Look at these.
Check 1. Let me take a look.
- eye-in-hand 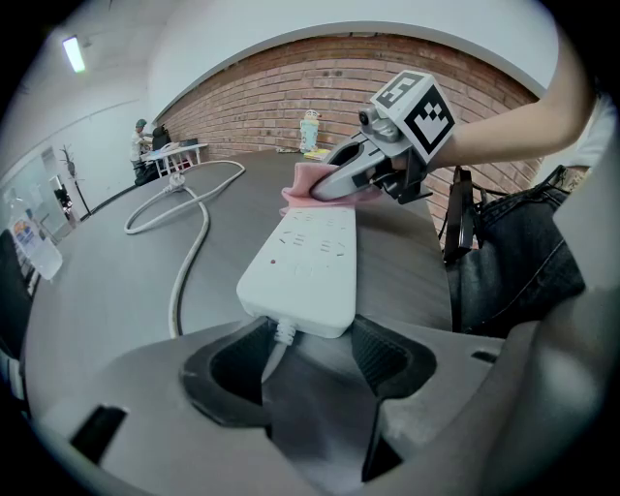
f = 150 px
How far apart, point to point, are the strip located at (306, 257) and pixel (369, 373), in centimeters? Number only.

9.4

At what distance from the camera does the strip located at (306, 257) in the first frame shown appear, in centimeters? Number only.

12.1

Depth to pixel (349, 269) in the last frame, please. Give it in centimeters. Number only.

11.7

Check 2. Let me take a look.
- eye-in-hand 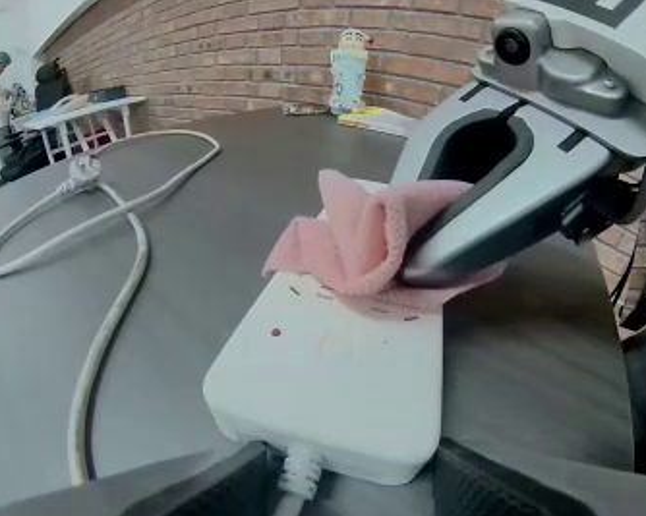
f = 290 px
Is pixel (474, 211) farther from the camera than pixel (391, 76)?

No

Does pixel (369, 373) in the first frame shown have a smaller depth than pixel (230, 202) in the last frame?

Yes

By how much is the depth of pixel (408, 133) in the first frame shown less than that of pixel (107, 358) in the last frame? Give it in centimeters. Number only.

2.8

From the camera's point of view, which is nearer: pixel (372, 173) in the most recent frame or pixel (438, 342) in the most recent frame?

pixel (438, 342) in the most recent frame

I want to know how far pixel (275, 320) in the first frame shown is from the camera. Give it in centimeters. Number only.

11.0

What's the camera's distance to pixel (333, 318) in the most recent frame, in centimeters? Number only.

12.0

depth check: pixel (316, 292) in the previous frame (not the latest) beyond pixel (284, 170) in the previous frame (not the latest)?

No

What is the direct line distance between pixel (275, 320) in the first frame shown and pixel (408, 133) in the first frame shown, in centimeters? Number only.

20.7

